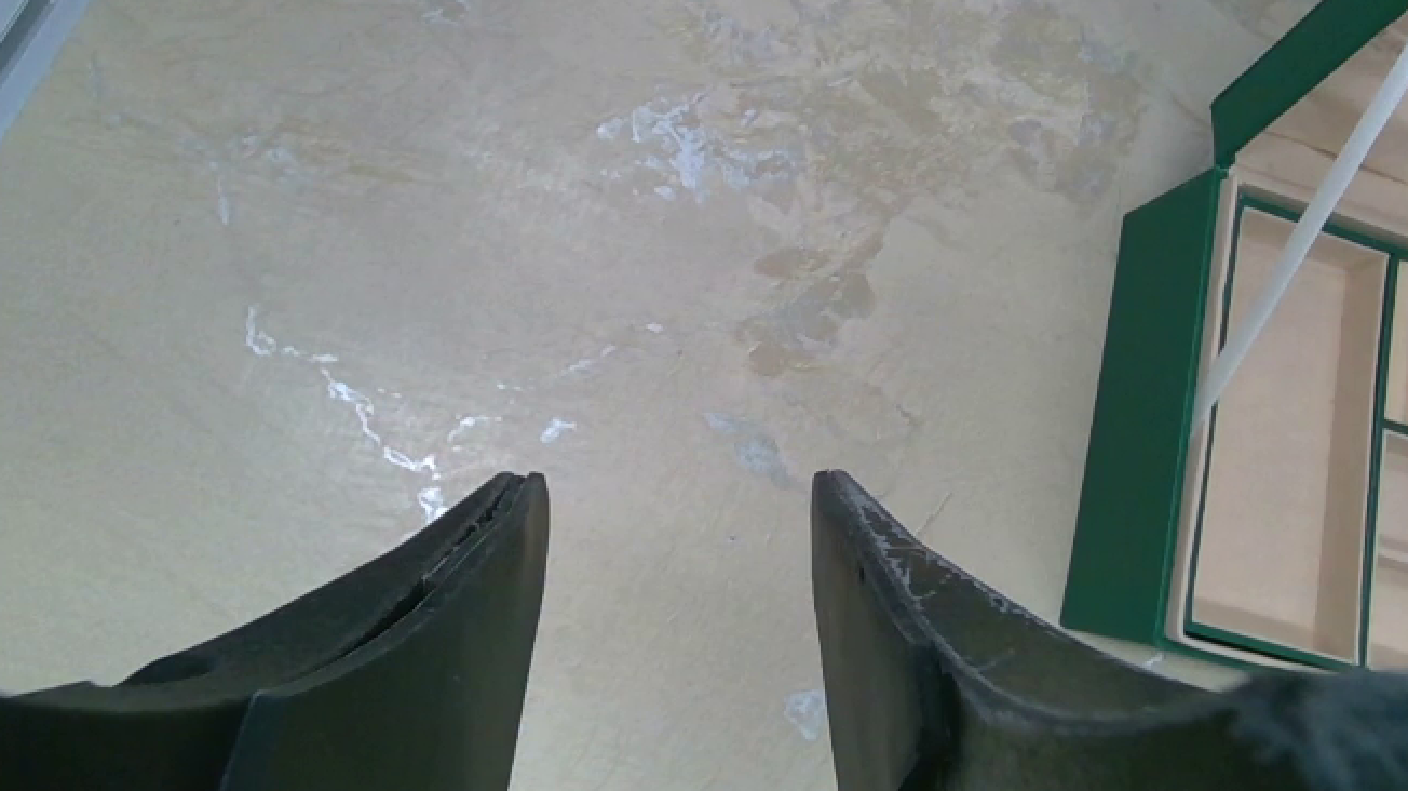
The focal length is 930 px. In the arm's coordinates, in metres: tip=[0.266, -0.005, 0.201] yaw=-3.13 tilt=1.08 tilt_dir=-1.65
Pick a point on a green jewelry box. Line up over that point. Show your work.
Green jewelry box: at (1374, 519)
Spot straight below the gripper: (611, 530)
Offset right in the image: about 0.255 m
Offset up in the image: about 0.002 m
Image right, in the arm's axes = (cos(yaw), sin(yaw)) = (cos(-3.13), sin(-3.13)) = (-1.000, -0.012)
Image up, in the arm's axes = (-sin(yaw), cos(yaw)) = (0.012, -1.000)
Move = offset right * image right + offset up * image up = 0.255 * (-1.000, -0.012) + 0.002 * (0.012, -1.000) = (-0.255, -0.005) m
Goal = tip + move = (0.266, -0.005) + (-0.255, -0.005) = (0.011, -0.010) m
Length of the move = sqrt((-0.255)^2 + (-0.005)^2) = 0.255 m
Already lined up (within 0.02 m)? 0.255 >= 0.02, so no
